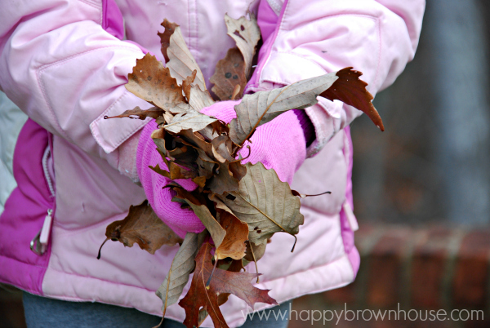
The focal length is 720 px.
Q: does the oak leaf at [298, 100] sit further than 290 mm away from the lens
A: yes
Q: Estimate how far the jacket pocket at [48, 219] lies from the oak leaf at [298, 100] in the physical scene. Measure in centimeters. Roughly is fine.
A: Roughly 32 cm in a straight line.
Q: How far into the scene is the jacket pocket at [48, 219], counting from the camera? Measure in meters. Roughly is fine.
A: About 0.75 m.
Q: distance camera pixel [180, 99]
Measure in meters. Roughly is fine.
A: 0.60 m or so.
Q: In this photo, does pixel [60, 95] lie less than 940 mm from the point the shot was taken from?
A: yes
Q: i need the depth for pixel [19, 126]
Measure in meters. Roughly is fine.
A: Estimated at 0.77 m.
